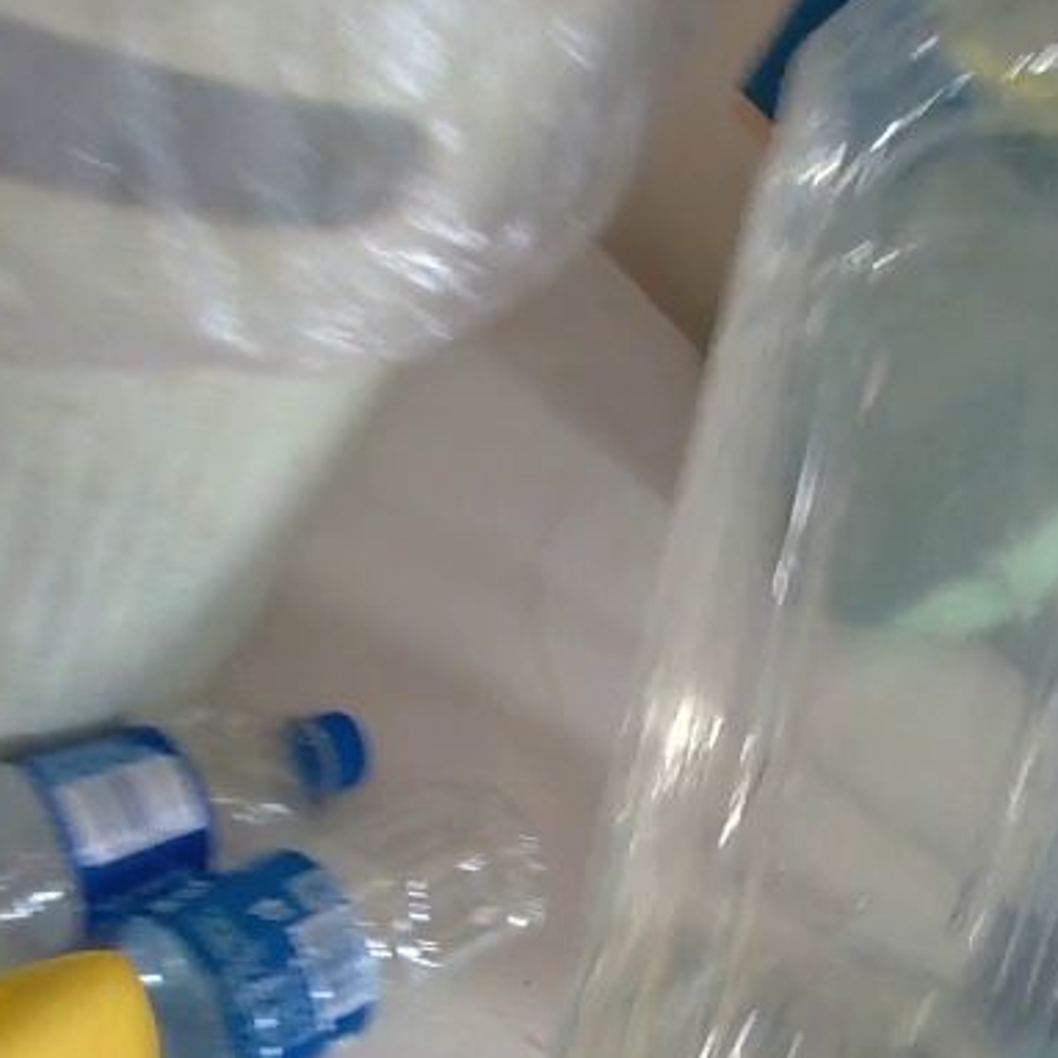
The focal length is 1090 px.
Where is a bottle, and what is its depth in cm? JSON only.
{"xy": [266, 962], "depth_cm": 29.5}
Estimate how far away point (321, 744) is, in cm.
37.2
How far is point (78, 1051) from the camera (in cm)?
8.4
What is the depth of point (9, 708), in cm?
29.7
